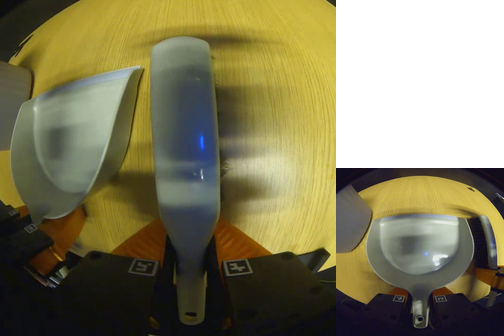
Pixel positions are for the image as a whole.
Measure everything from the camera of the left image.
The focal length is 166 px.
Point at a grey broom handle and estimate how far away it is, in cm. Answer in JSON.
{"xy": [184, 132], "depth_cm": 7.8}
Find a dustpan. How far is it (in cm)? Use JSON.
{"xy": [72, 143], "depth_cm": 14.5}
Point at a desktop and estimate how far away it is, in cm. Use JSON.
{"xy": [312, 91], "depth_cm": 10.7}
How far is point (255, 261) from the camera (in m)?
0.061
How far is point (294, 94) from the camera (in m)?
0.111
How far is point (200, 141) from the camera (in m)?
0.080
